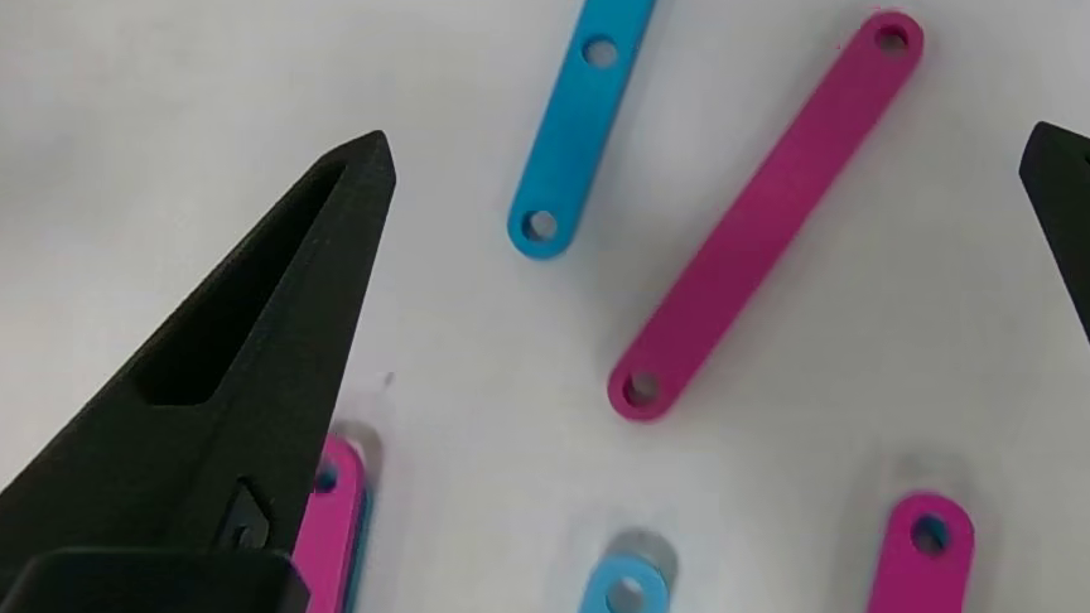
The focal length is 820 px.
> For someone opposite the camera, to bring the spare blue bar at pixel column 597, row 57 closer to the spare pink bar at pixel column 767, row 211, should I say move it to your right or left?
left
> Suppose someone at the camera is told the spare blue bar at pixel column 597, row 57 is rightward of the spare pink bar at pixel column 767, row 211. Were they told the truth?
no
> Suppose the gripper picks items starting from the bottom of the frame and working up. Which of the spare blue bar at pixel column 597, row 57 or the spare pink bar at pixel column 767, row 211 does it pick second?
the spare blue bar
